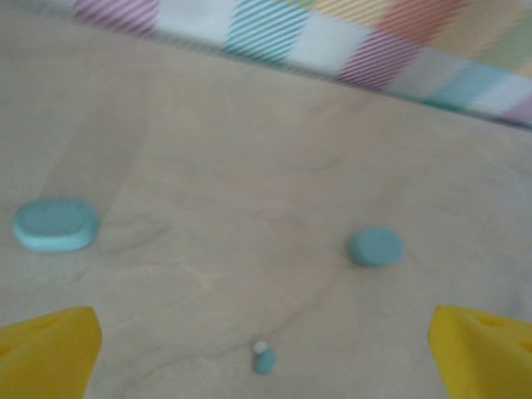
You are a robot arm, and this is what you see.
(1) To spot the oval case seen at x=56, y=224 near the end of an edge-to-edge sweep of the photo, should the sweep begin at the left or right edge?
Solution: Right
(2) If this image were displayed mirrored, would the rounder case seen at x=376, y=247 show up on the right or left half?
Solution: Left
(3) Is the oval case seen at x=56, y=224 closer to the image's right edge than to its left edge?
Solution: No
